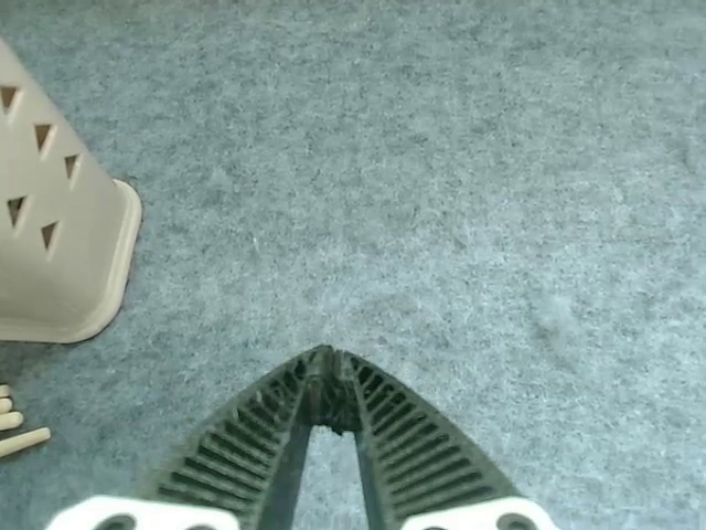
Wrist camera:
Along the camera's viewing axis, the spot at pixel <539, 371> is 0.184 m out.
The camera sees the spot at pixel <665, 286> at a depth of 0.198 m.
Between the spot at pixel <629, 400> and the spot at pixel <192, 454>, the one more in the foreground is the spot at pixel <192, 454>.
